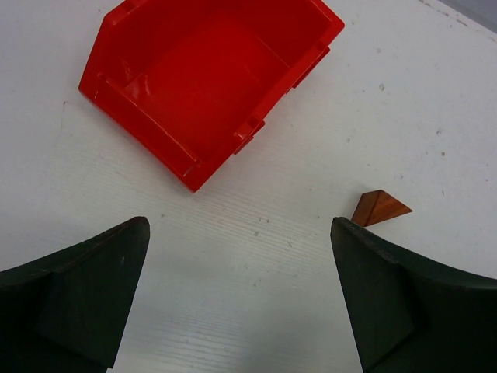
(1) On the screen, to get to the red plastic bin located at [210, 70], which vertical direction does the reddish-brown wedge need to take?
Solution: up
(2) Are the parallel jaws to the left of the reddish-brown wedge? Reply YES or NO.
Solution: YES
(3) With the red plastic bin located at [210, 70] fixed, is moving the gripper to the right what it would take to align them? Reply YES or NO.
Solution: NO
